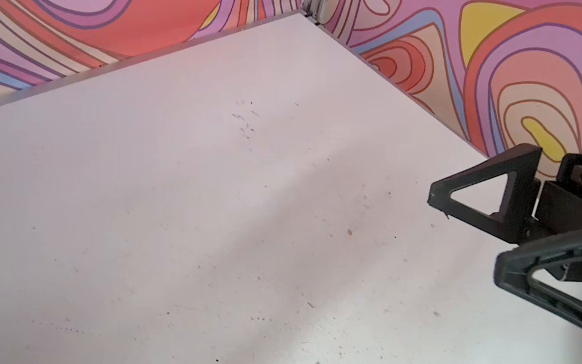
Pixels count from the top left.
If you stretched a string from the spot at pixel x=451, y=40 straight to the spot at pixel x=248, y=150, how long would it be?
42.3 centimetres.

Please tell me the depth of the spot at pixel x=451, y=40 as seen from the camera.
66.8 centimetres.

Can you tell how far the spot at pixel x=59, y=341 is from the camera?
32.1 centimetres.

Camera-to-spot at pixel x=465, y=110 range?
69.6 centimetres.

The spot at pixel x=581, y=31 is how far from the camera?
52.9 centimetres.

